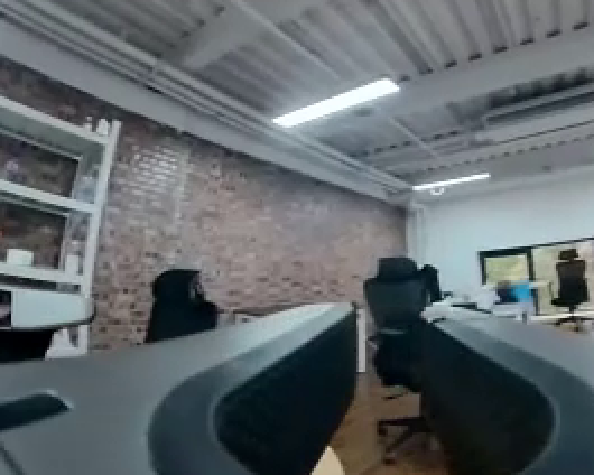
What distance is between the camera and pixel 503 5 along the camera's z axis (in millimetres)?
1718

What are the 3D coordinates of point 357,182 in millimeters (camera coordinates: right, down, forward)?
(891, -805, 5023)

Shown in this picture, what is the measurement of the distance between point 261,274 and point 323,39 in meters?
2.638

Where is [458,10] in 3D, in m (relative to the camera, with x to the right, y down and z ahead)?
(1.105, -1.586, 1.857)

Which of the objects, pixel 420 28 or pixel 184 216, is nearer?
pixel 420 28

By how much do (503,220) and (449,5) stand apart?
362.4 cm

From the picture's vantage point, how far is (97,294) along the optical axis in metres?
2.734

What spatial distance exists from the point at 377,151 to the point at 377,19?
270.8 centimetres

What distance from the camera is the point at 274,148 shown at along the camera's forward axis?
3.963 meters

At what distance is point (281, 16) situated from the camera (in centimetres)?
189.6

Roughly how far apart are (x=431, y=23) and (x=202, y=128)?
230.8cm

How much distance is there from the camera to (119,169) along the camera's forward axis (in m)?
2.814

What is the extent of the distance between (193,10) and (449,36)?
199.7cm

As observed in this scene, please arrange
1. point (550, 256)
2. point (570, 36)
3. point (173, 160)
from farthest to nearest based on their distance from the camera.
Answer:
point (550, 256) > point (173, 160) > point (570, 36)

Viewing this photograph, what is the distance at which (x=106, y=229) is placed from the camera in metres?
2.767

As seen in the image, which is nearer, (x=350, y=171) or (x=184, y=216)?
(x=184, y=216)

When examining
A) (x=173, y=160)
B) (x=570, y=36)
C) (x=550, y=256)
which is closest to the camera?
(x=570, y=36)

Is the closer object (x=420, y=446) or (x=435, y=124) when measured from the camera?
(x=420, y=446)

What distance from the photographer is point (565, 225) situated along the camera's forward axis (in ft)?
12.754

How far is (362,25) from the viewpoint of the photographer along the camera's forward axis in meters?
2.172

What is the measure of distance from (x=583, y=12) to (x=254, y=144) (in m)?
3.415

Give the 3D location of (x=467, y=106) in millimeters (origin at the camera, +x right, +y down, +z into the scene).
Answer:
(1876, -1411, 3262)

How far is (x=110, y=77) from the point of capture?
2506mm
